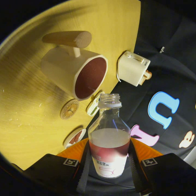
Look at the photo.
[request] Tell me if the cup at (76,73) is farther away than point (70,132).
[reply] No.
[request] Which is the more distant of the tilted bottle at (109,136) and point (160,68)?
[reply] Point (160,68).
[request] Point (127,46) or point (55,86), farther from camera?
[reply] Point (127,46).
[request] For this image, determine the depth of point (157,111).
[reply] Roughly 0.624 m.
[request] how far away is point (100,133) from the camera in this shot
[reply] Roughly 0.101 m.
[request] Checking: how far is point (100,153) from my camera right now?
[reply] Roughly 0.096 m.
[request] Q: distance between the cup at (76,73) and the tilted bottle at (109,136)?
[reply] Roughly 0.088 m.
